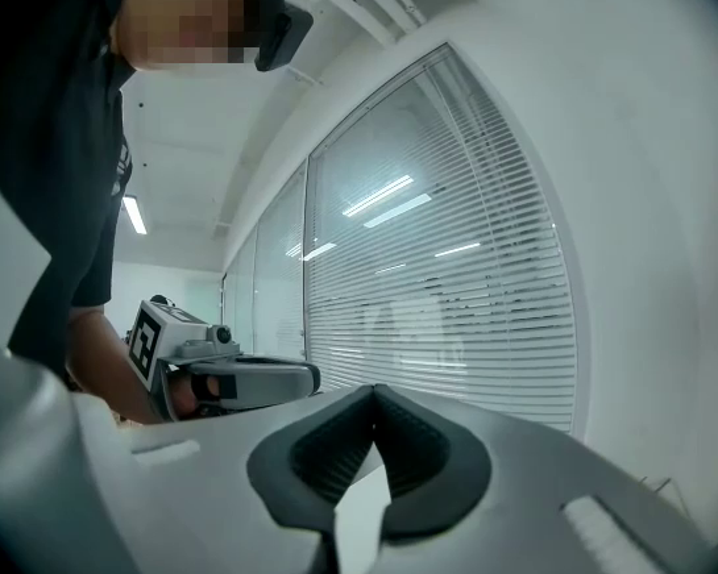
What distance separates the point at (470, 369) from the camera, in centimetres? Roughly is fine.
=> Approx. 48 centimetres
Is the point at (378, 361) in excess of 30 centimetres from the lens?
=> Yes
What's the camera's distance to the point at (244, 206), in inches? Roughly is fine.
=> Approx. 120 inches
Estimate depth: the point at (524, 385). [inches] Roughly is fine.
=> Approx. 14 inches
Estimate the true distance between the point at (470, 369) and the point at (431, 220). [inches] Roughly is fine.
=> Approx. 19 inches
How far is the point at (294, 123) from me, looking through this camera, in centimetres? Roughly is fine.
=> Approx. 181 centimetres
